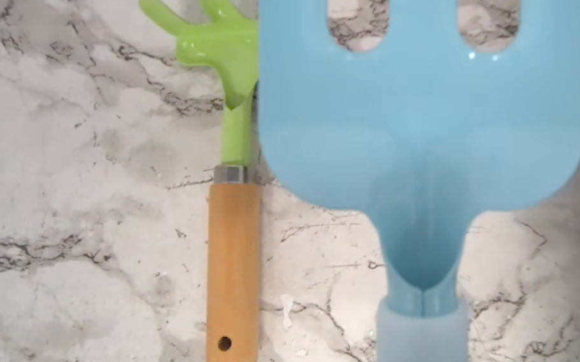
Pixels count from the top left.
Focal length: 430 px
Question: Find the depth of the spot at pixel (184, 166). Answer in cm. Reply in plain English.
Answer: The depth at the spot at pixel (184, 166) is 24.6 centimeters.

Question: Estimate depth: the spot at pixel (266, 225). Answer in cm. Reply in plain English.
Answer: The range from the camera to the spot at pixel (266, 225) is 23.0 centimeters.

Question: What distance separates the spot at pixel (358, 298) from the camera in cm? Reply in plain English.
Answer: From where the picture was taken, the spot at pixel (358, 298) is about 21.1 centimeters away.

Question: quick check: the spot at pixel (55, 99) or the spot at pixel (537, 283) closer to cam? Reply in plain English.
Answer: Between the spot at pixel (55, 99) and the spot at pixel (537, 283), the one more in the foreground is the spot at pixel (537, 283).

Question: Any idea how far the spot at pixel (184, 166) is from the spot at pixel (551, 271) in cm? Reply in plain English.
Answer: From the spot at pixel (184, 166) to the spot at pixel (551, 271) it is 19.0 centimeters.

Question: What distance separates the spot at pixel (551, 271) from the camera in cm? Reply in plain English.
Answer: Along the camera's viewing axis, the spot at pixel (551, 271) is 17.6 centimeters out.

